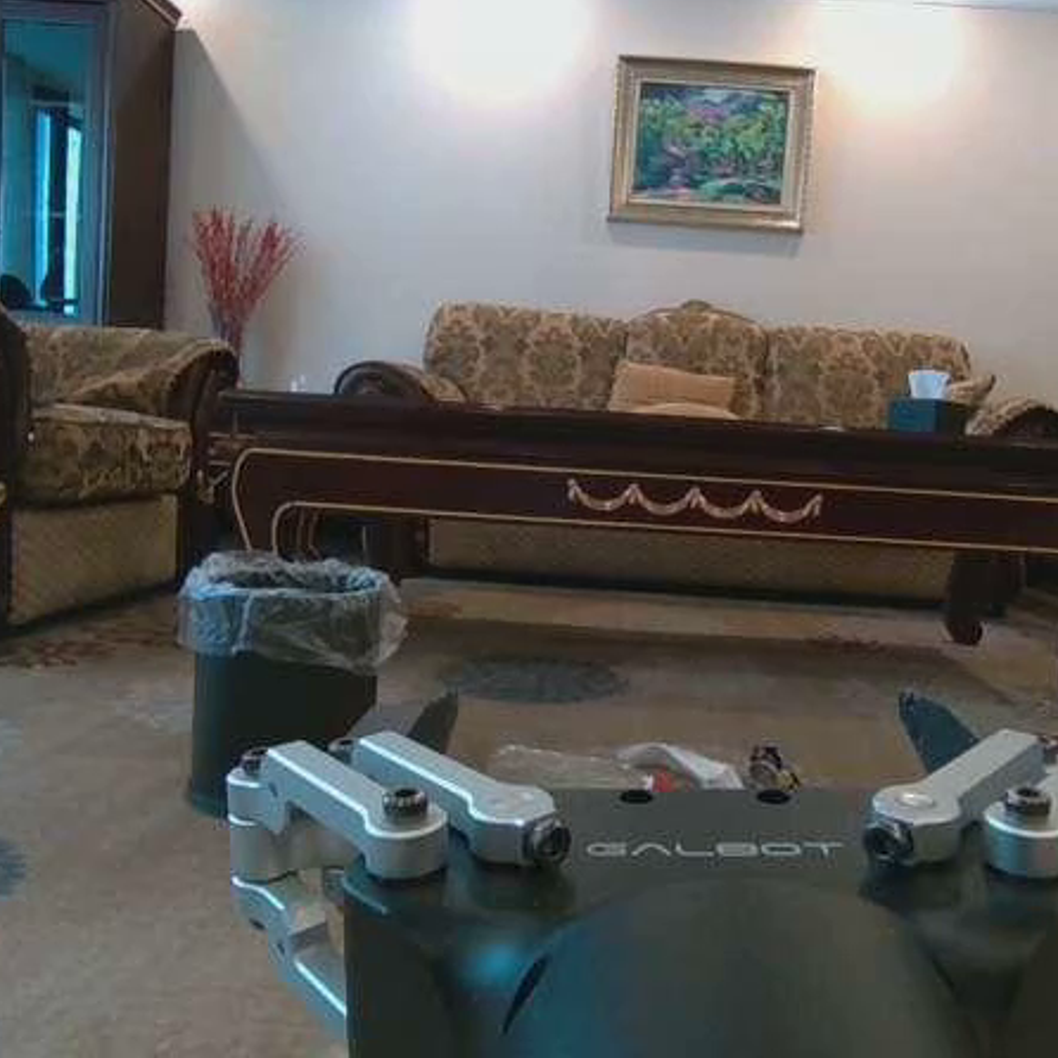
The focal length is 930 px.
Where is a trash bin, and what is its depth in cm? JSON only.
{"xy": [285, 636], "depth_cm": 104.9}
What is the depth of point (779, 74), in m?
3.711
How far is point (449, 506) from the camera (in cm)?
166.6
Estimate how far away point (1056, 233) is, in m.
3.740
